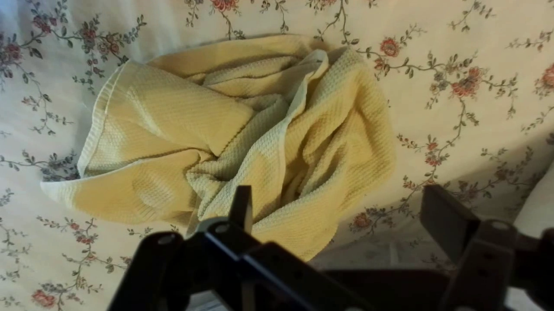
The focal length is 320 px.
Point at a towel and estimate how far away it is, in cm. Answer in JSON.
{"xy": [254, 112], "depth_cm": 36.8}
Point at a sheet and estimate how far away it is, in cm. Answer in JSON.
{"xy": [458, 53], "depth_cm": 40.7}
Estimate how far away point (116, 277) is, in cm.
56.7
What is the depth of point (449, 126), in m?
0.445
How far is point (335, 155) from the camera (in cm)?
36.2
